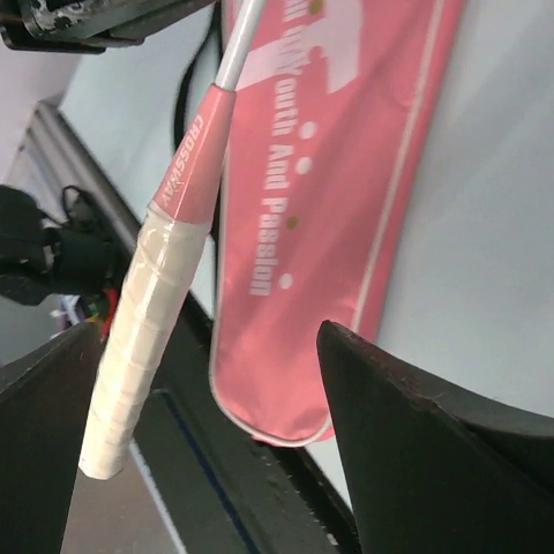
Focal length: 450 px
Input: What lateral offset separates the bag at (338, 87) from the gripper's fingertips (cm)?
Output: Right by 8.2 cm
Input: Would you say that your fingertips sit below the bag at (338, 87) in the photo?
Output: Yes
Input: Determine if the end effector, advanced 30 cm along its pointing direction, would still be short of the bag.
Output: No
